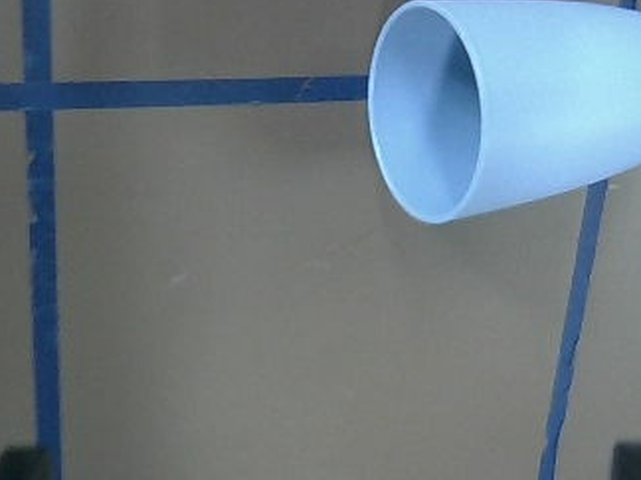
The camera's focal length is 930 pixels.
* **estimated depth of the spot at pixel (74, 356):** 35.5 centimetres.
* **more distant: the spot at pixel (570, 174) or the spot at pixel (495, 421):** The spot at pixel (495, 421).
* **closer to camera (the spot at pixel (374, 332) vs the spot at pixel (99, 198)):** The spot at pixel (99, 198).
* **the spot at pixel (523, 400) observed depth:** 44.3 centimetres.
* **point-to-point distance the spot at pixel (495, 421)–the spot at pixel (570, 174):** 15.8 centimetres.
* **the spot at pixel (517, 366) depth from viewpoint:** 43.5 centimetres.
